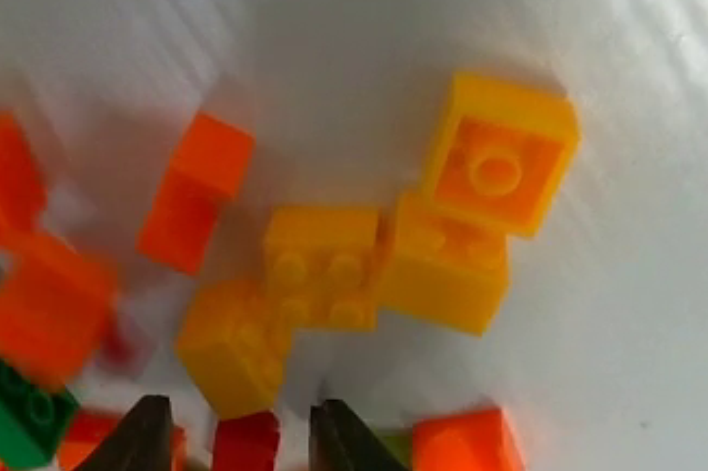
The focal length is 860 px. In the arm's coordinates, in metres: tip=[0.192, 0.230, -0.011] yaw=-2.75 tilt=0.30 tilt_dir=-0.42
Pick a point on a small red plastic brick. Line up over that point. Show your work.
Small red plastic brick: at (244, 454)
Spot straight below the gripper: (243, 397)
Offset right in the picture ≈ 0.001 m
Offset up in the picture ≈ -0.011 m
Picture right, in the arm's axes = (cos(yaw), sin(yaw)) = (cos(-2.75), sin(-2.75)) = (-0.924, -0.382)
Picture up, in the arm's axes = (-sin(yaw), cos(yaw)) = (0.382, -0.924)
Move = offset right × picture right + offset up × picture up = 0.001 × (-0.924, -0.382) + (-0.011) × (0.382, -0.924) = (-0.005, 0.010) m
Target = tip + move = (0.192, 0.230) + (-0.005, 0.010) = (0.187, 0.240) m
Length of the move = √((-0.005)² + 0.010²) = 0.011 m
Lined up before the move (within 0.02 m)? 0.011 < 0.02, so yes
